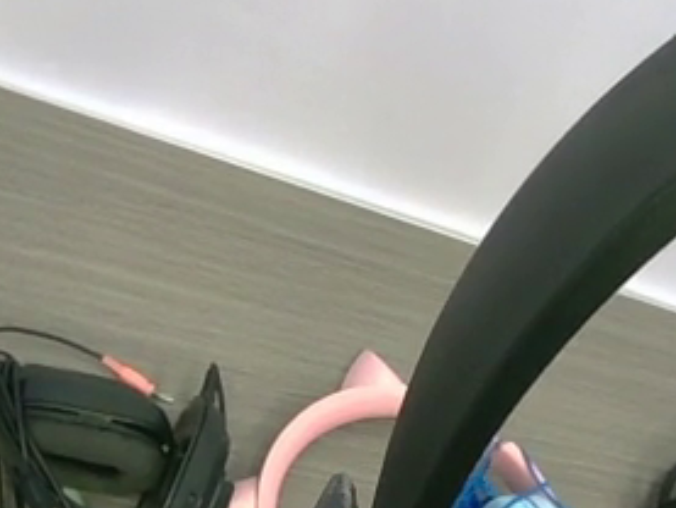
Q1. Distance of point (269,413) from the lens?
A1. Roughly 576 mm from the viewpoint.

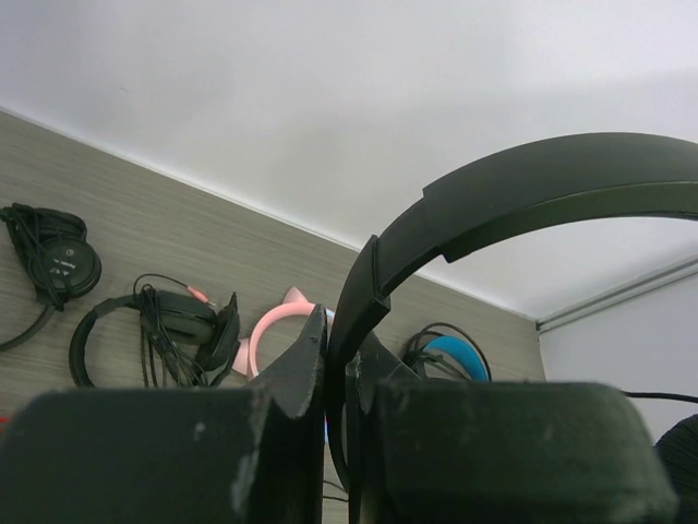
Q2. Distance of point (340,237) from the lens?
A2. Roughly 794 mm from the viewpoint.

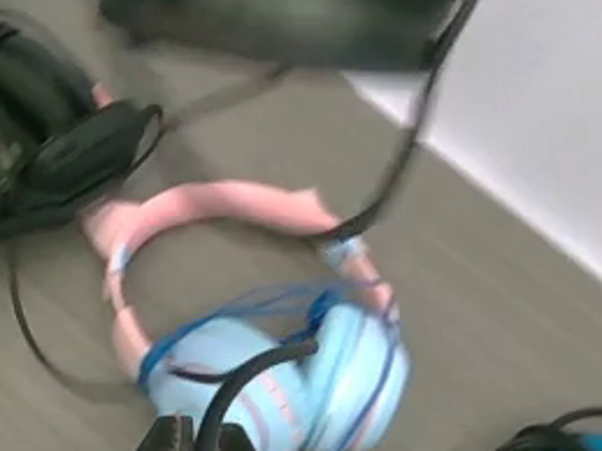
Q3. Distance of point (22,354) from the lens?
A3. Roughly 514 mm from the viewpoint.

